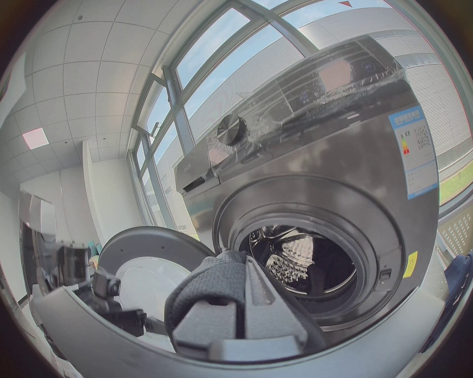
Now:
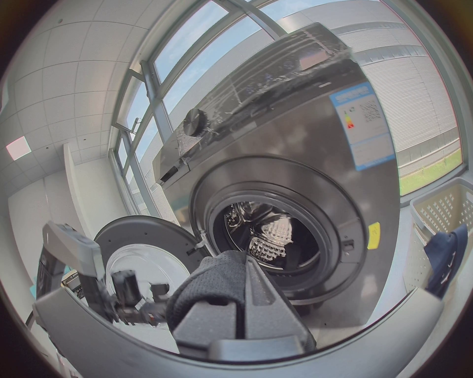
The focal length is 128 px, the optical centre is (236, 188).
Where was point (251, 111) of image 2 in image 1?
[304, 123]
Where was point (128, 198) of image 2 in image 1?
[142, 199]
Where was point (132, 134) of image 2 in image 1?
[151, 138]
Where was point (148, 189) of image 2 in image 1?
[163, 191]
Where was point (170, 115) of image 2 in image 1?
[190, 121]
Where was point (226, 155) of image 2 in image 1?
[268, 171]
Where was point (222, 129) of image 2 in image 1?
[267, 140]
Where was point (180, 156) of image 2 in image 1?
[210, 166]
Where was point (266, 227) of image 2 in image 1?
[287, 245]
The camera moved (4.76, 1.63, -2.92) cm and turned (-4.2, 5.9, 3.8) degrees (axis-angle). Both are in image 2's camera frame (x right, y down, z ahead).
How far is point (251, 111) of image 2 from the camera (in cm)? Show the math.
In image 1: (304, 123)
Lens distortion: too large to triangulate
Estimated depth: about 18.0 cm
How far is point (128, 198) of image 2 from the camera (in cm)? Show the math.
In image 1: (142, 199)
Lens distortion: too large to triangulate
Estimated depth: about 285.9 cm
